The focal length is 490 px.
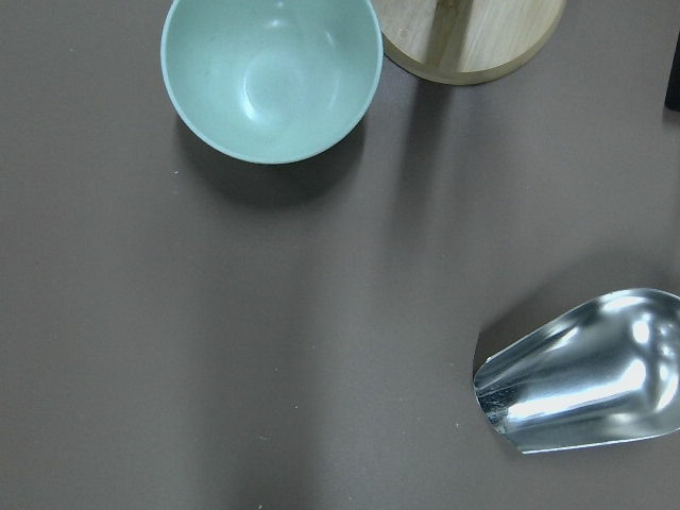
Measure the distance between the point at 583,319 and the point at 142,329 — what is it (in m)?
0.306

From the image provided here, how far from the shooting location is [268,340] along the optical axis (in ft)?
1.153

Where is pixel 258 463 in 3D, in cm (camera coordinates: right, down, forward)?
(-5.8, 15.1, 35.2)

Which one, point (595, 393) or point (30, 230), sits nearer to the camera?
point (595, 393)

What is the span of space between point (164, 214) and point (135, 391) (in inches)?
5.10

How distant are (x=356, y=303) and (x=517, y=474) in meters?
0.168

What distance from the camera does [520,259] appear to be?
34.9cm

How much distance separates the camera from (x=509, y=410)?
1.105 feet

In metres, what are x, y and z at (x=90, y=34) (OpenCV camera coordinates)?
(-0.179, -0.157, 0.351)

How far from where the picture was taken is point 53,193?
352 millimetres

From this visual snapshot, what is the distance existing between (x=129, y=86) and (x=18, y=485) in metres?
0.299

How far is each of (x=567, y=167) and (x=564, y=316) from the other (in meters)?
0.105

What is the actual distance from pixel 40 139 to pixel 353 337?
0.873 ft

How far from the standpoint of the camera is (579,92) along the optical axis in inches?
13.69

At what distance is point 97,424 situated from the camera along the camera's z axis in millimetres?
353

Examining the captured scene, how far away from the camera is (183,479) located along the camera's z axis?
0.352 metres

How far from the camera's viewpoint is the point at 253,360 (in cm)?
35.2

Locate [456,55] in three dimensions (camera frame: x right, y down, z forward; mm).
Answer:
(81, -138, 341)

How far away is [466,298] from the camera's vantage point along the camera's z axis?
1.147 ft
